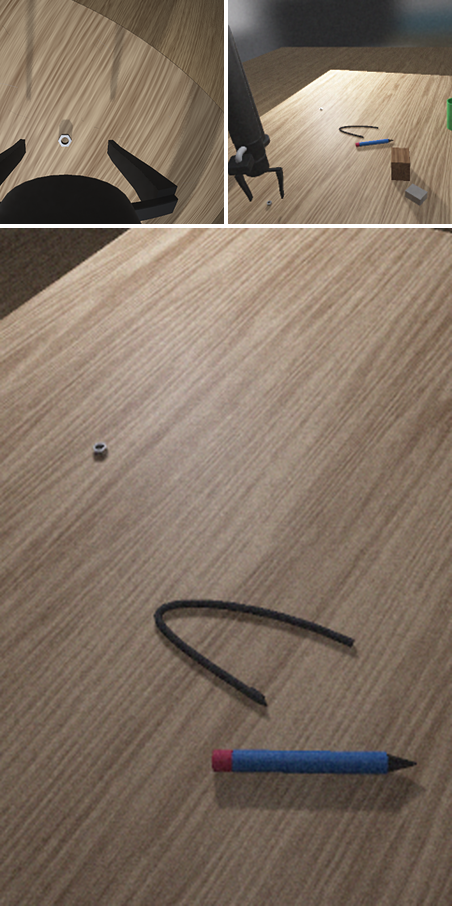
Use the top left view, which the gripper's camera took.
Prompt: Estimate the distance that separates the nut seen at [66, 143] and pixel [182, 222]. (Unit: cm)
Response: 28.4

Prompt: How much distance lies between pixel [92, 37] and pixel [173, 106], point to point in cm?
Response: 13.4

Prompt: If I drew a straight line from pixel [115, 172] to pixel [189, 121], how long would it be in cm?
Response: 12.3

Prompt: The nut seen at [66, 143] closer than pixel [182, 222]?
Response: yes

